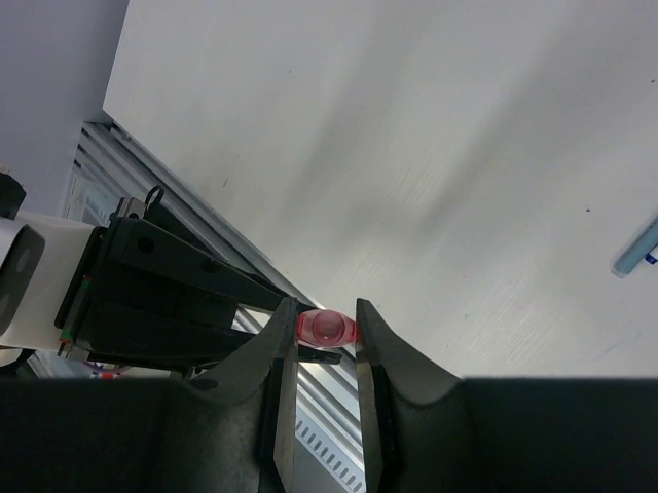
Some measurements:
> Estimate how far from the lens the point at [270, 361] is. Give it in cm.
approximately 8.5 cm
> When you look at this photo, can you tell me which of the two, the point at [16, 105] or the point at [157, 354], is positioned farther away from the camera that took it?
the point at [16, 105]
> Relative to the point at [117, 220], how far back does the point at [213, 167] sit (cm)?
approximately 33.2 cm
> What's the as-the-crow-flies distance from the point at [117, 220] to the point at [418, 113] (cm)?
approximately 28.5 cm
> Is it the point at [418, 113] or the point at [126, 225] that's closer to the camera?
the point at [126, 225]
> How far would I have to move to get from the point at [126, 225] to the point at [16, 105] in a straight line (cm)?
approximately 56.0 cm
